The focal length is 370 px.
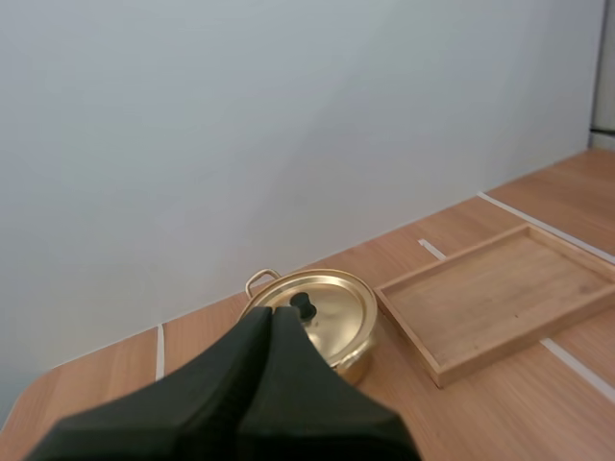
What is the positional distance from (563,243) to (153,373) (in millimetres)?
594

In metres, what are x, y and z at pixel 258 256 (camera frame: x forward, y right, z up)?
(0.613, -0.092, -0.048)

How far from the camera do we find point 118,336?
0.597 metres

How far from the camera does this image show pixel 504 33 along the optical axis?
0.581 metres

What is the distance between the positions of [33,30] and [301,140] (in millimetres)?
334

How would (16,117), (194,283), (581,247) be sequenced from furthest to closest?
1. (194,283)
2. (581,247)
3. (16,117)

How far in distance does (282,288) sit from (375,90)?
32.0 centimetres

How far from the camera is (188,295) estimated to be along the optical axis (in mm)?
604

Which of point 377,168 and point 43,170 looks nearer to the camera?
point 43,170

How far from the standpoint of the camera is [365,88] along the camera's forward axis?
0.548 m

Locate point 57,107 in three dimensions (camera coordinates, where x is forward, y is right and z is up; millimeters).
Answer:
(439, -306, 144)

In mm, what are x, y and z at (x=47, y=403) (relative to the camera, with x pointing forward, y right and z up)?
(531, -383, -253)

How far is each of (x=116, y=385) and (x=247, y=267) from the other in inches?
9.84

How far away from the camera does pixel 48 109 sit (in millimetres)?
438

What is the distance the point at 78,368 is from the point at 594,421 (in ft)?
2.193

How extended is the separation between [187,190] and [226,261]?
133mm

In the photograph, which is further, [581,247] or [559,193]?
[559,193]

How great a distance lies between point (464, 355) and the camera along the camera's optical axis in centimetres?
39.3

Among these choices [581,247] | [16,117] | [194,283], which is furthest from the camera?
[194,283]

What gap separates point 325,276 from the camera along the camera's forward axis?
490 millimetres

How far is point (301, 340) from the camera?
9.5 cm

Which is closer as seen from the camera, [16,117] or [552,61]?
[16,117]

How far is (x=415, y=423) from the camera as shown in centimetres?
37.1
